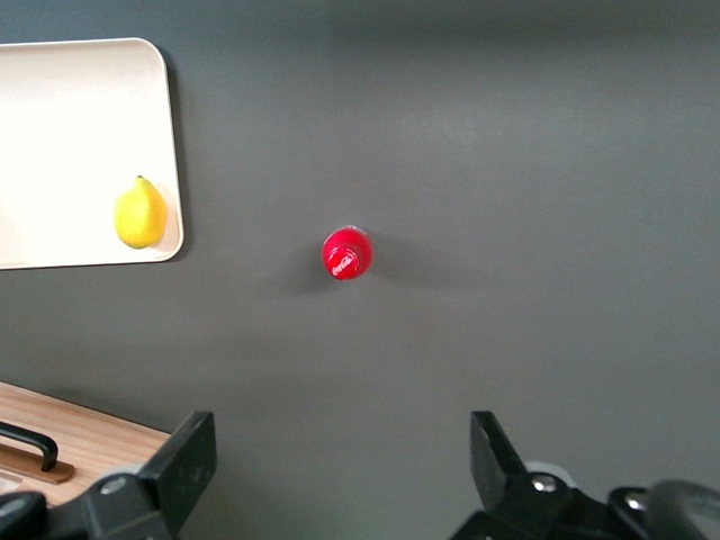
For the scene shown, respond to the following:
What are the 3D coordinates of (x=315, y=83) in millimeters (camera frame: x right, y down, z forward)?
(-60, -225, 520)

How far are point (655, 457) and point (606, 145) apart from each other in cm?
42.4

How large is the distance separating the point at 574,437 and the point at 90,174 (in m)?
0.712

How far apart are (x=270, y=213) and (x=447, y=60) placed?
0.926 ft

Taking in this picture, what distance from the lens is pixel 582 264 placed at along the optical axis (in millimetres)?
548

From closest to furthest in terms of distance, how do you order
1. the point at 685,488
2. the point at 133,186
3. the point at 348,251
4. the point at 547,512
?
the point at 547,512
the point at 685,488
the point at 348,251
the point at 133,186

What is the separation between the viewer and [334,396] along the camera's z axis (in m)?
0.572

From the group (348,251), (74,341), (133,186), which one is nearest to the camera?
(348,251)

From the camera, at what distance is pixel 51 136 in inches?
20.67

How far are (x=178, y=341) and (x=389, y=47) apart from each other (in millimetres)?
452

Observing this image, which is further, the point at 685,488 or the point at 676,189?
the point at 676,189

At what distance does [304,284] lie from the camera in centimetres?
55.1

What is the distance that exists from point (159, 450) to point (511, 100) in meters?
0.532

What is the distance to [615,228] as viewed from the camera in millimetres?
541

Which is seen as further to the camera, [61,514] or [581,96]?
[581,96]

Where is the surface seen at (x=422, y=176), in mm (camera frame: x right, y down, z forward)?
(71, -116, 534)

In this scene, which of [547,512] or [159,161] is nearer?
[547,512]

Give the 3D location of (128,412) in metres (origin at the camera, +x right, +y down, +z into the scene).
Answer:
(-0.315, 0.189, 0.573)

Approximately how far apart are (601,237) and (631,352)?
0.523 feet

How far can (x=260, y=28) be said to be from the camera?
1.677 ft

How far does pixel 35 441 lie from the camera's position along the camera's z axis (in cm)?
42.3

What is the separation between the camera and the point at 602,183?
21.00 inches

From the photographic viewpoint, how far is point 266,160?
0.531m
